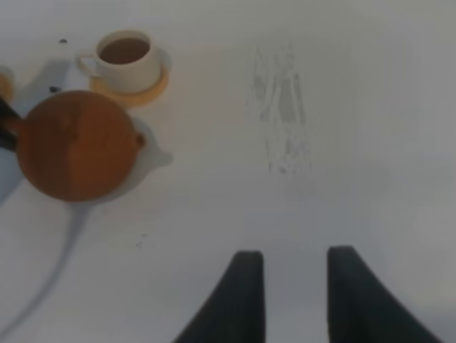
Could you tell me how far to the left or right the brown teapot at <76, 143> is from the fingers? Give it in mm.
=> 137 mm left
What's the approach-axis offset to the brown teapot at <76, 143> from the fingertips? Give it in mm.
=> 229 mm
